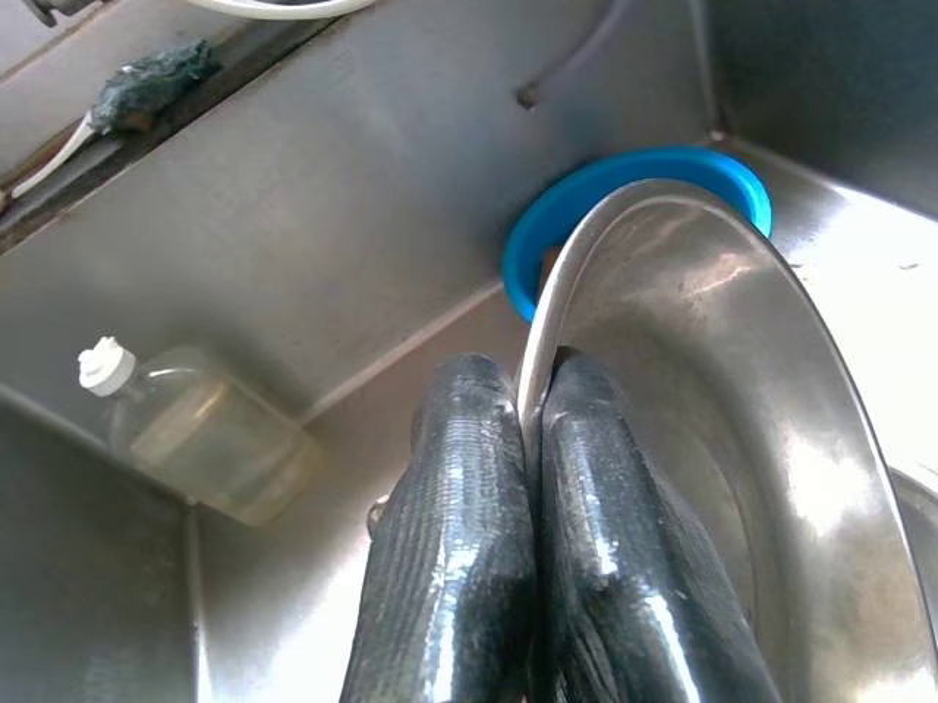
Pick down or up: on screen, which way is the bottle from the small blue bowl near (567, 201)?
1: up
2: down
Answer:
2
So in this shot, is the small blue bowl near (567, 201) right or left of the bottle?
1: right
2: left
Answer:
1
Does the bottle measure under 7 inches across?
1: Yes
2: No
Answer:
1
